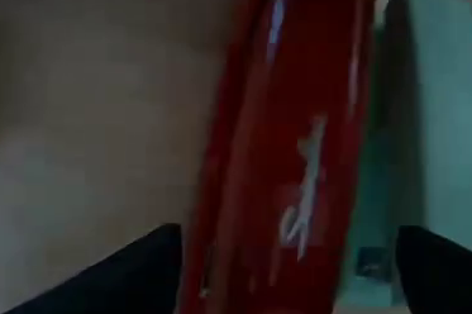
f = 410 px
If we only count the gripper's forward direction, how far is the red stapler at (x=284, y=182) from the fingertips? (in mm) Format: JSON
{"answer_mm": 8}

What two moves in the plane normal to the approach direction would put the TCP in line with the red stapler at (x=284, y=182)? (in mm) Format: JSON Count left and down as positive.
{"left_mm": 1, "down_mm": -13}

